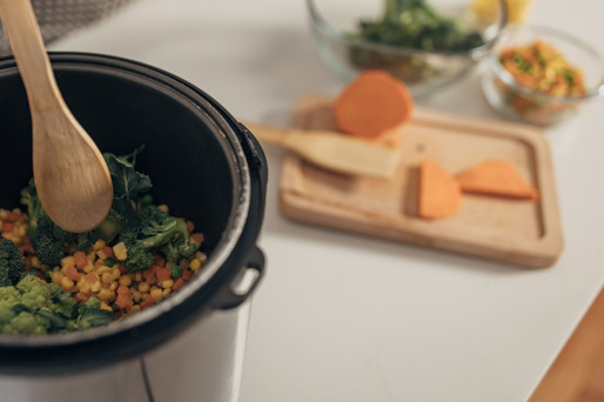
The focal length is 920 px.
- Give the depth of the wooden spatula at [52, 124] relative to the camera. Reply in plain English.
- Measured from the camera, the wooden spatula at [52, 124] is 50.7 centimetres away.
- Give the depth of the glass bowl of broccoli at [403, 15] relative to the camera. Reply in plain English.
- Measured from the camera, the glass bowl of broccoli at [403, 15] is 79.7 centimetres away.
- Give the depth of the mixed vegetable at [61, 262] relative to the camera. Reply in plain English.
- Measured from the camera, the mixed vegetable at [61, 262] is 55.6 centimetres away.
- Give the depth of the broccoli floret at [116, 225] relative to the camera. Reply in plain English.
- Measured from the camera, the broccoli floret at [116, 225] is 56.9 centimetres away.
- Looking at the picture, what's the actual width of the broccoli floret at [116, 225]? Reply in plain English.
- The breadth of the broccoli floret at [116, 225] is about 9.3 centimetres.
